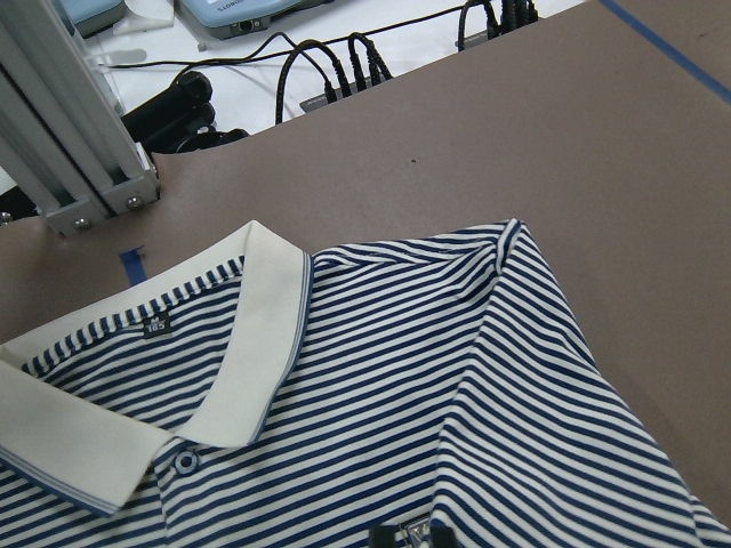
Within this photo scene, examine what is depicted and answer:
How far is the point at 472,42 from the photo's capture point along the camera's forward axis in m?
0.53

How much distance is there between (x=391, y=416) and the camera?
10.14 inches

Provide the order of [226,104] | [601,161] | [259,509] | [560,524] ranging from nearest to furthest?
[560,524] < [259,509] < [601,161] < [226,104]

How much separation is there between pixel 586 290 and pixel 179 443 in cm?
22.3

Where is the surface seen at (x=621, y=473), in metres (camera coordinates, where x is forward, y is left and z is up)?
(0.220, -0.106, -0.084)

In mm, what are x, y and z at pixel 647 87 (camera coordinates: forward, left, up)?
(369, -196, 130)

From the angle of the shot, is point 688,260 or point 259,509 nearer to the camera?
point 259,509

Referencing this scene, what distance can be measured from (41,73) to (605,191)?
1.022 ft

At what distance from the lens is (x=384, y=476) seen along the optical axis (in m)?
0.24

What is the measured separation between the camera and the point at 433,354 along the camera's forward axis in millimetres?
273

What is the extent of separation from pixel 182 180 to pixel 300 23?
1.130 feet

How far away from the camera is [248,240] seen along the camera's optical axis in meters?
0.30

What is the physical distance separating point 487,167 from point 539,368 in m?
0.14

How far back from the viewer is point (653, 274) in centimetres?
29.1

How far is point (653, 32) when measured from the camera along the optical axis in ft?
1.31

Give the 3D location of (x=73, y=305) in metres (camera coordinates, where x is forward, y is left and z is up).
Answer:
(0.303, 0.168, -0.019)

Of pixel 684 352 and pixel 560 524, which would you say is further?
pixel 684 352

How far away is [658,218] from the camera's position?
0.31 m

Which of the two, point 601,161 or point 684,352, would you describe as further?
point 601,161

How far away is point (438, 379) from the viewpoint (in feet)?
0.87

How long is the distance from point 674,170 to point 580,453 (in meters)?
0.20

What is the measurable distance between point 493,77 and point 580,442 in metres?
0.27

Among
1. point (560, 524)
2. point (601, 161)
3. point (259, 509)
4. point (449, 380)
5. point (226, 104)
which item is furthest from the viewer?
point (226, 104)
